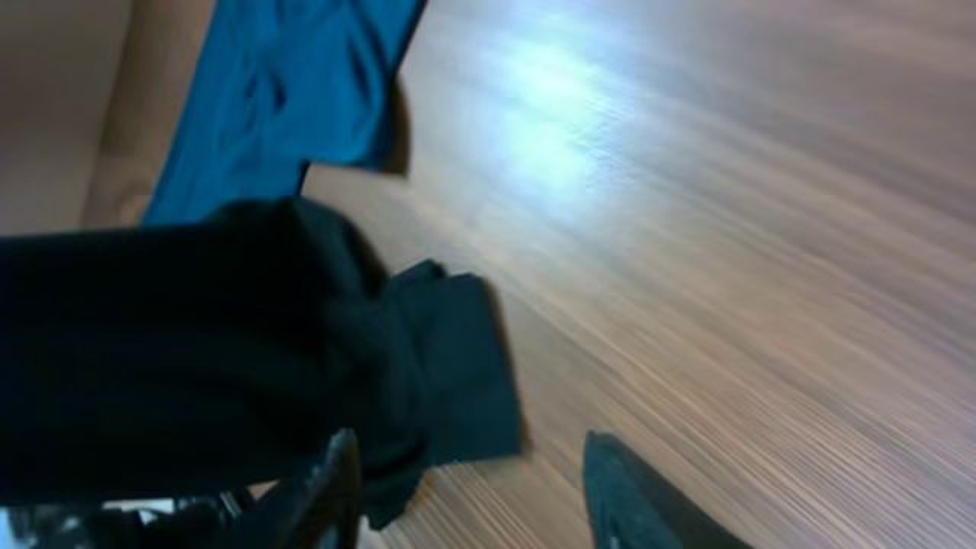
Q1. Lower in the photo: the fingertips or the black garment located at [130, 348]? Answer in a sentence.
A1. In the photo, the fingertips appear lower than the black garment located at [130, 348].

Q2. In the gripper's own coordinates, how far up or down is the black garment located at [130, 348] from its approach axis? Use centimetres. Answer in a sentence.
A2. Move the gripper 9.7cm down.

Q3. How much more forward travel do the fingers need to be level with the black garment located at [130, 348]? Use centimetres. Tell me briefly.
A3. Looks like 18.4cm.

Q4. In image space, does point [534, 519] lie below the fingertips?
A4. Yes.

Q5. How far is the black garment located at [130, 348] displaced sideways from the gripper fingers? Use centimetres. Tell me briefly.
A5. Maybe 22.0cm left.

